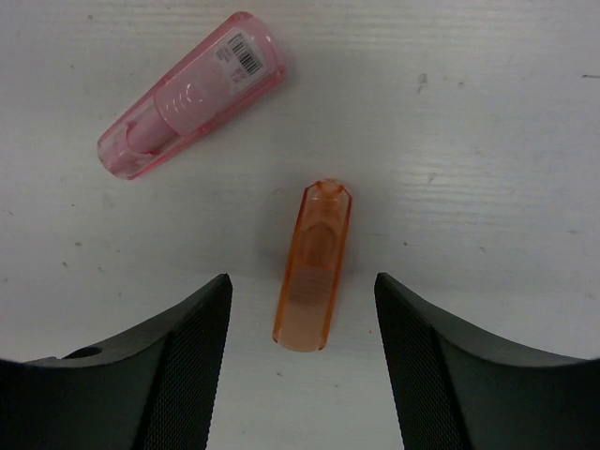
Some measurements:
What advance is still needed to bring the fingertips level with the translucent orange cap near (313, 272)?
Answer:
Around 0.3 in
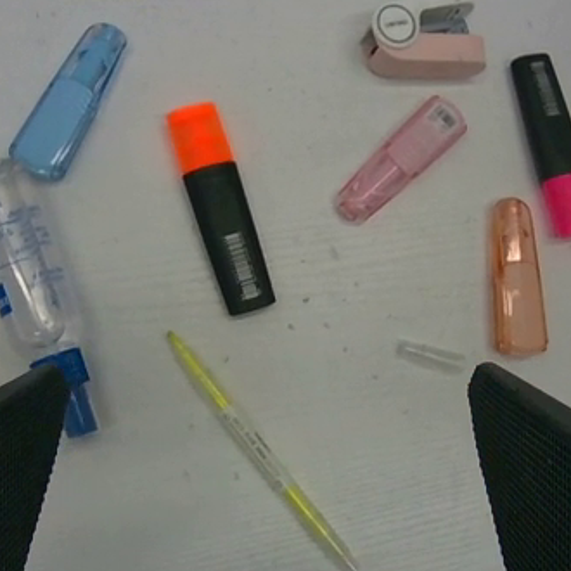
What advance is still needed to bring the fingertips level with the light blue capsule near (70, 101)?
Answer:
Around 8.1 in
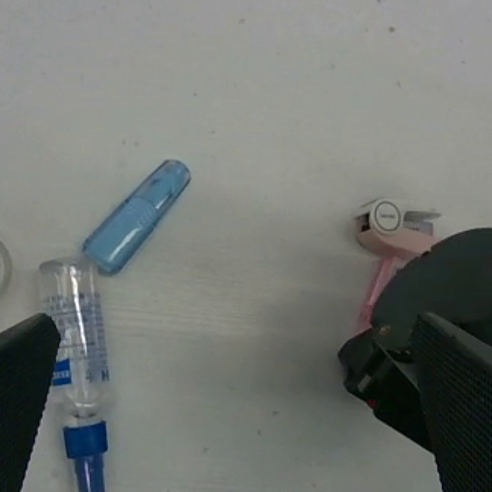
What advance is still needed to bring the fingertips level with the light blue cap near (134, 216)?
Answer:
Around 6.9 in
